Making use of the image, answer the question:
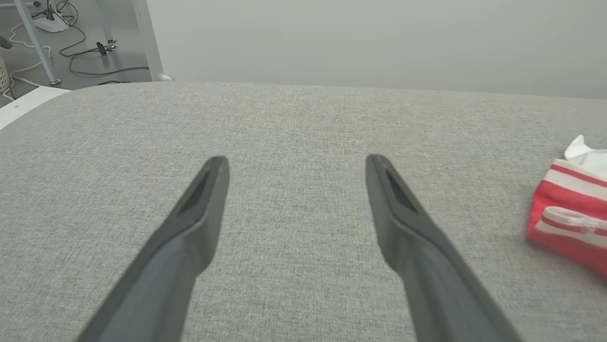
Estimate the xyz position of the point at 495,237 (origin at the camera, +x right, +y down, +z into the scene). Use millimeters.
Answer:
(115, 39, 217)

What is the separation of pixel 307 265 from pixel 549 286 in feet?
0.426

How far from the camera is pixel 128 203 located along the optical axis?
0.234 metres

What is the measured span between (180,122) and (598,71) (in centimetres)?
65.2

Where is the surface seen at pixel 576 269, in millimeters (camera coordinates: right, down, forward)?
(152, 54, 201)

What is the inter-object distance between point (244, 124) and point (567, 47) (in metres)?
0.544

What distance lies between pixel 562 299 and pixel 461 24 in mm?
471

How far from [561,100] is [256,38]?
1.459ft

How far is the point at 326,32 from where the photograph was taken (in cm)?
56.7

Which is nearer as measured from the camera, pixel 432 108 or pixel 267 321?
pixel 267 321

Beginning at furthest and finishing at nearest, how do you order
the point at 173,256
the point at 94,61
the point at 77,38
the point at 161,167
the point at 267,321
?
1. the point at 77,38
2. the point at 94,61
3. the point at 161,167
4. the point at 267,321
5. the point at 173,256

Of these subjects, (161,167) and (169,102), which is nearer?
(161,167)

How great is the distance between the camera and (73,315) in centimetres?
17.5

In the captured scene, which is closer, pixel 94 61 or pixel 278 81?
pixel 278 81

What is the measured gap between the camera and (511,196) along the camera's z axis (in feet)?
0.798

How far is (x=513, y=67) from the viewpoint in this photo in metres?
0.571

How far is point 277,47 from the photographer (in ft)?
1.947

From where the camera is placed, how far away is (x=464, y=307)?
0.205 ft

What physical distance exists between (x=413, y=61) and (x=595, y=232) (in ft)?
1.491

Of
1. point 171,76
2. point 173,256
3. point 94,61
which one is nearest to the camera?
point 173,256

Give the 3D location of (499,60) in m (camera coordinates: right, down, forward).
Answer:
(0.320, -0.181, 0.566)

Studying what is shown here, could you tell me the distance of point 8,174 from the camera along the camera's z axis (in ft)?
0.860

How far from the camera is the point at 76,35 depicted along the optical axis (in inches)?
58.83
